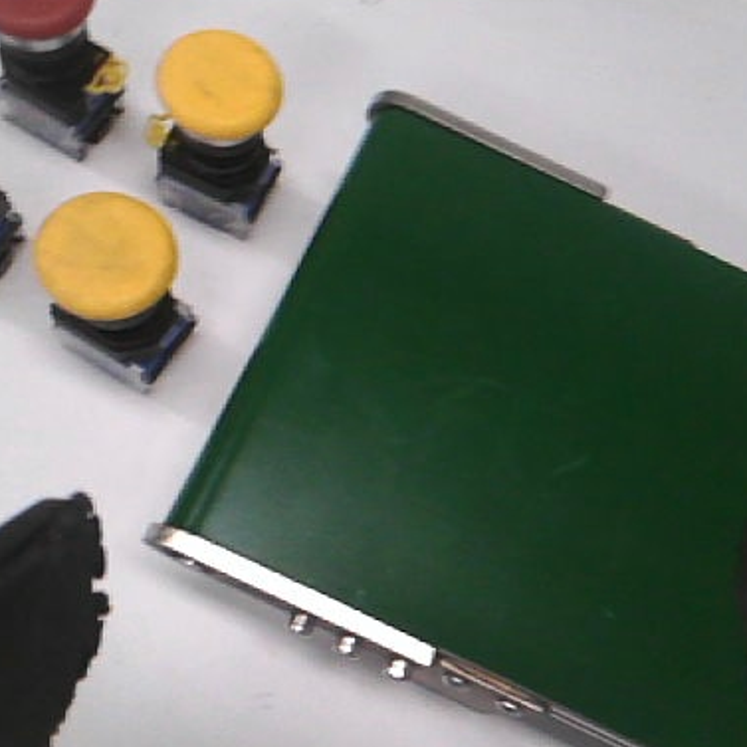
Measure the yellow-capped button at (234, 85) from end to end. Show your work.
Physical span ≈ 3.7 cm
Edge pixels: (157, 85), (282, 85)
Apparent span = 282 − 157 = 125 px
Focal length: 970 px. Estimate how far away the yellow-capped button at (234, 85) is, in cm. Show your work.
Depth = focal length × physical span / apparent span = 970 × 3.7 / 125 = 28.7 cm
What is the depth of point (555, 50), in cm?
41.7
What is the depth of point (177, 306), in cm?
31.8
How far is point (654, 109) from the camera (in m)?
0.416
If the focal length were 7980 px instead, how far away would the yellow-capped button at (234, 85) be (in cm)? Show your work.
Depth = focal length × physical span / apparent span = 7980 × 3.7 / 125 = 236.2 cm
